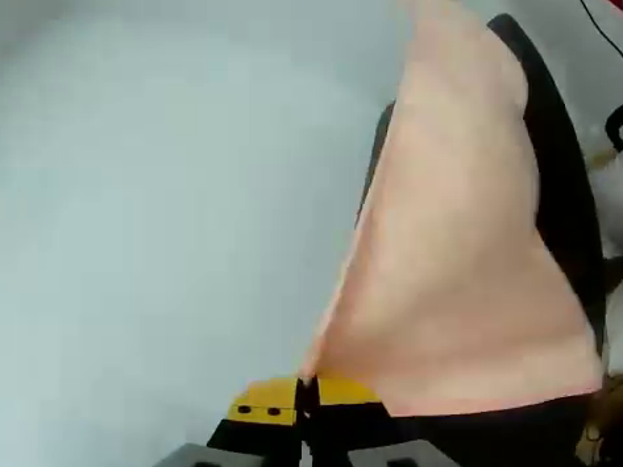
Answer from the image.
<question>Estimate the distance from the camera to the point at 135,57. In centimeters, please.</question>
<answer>69.0 cm</answer>
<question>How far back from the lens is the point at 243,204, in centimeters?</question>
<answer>75.4 cm</answer>
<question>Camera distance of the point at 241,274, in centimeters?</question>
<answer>70.9 cm</answer>
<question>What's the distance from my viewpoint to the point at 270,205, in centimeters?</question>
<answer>79.0 cm</answer>
